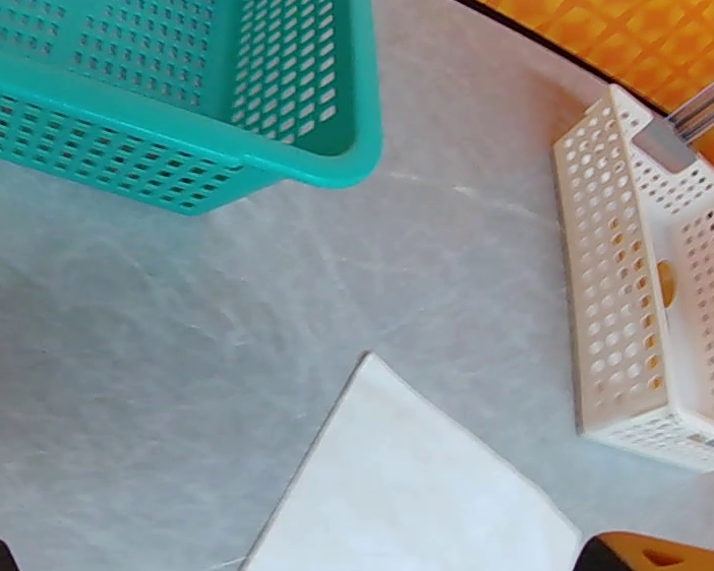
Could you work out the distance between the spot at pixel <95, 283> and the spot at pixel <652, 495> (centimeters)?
43 cm

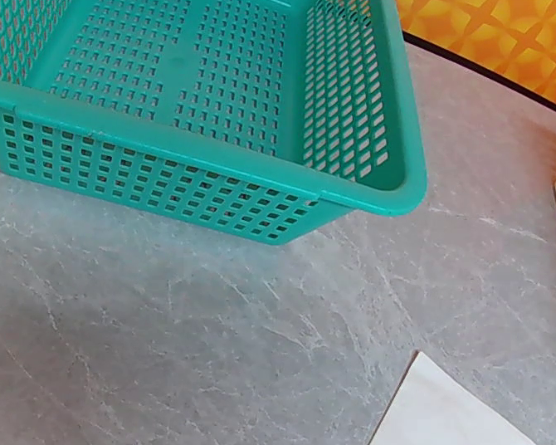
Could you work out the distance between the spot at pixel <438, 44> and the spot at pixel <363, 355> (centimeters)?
43 cm

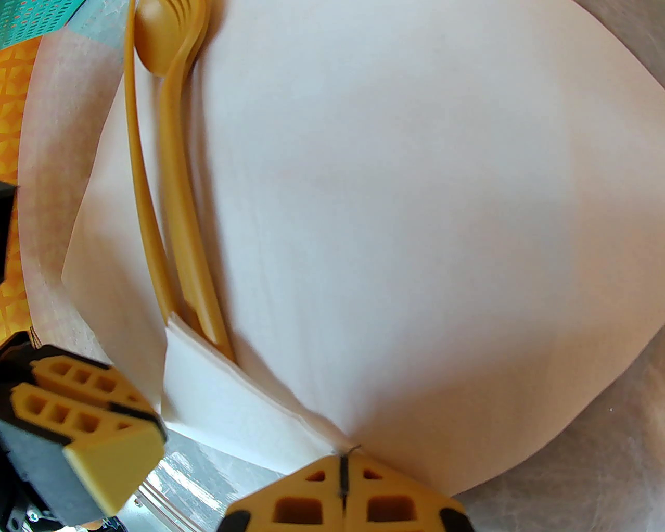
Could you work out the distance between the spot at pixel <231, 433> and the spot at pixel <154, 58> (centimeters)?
13 cm

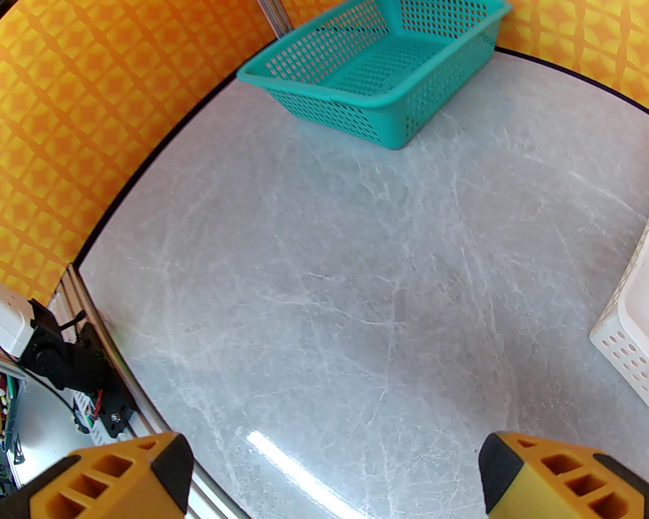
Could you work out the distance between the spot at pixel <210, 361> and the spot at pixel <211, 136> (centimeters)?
38 cm

